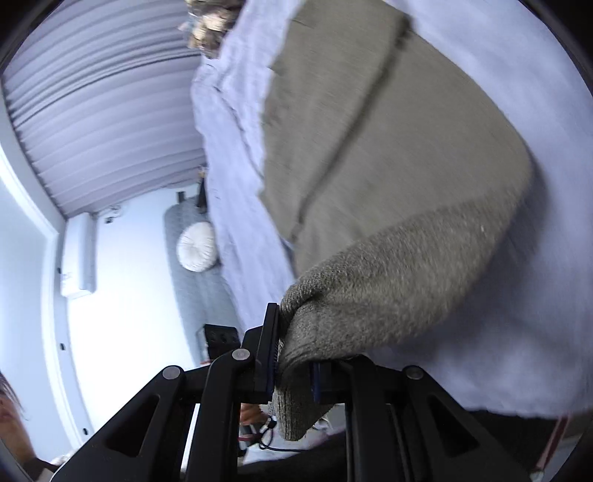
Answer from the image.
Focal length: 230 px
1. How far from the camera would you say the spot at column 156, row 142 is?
165.0 cm.
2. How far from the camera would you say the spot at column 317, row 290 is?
10.5 cm.
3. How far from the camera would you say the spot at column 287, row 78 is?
26.9 cm.
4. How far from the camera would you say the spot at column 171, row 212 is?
198.0 cm.
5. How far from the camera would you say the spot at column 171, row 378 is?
6.5 cm.
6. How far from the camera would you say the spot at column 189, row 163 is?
209.3 cm.
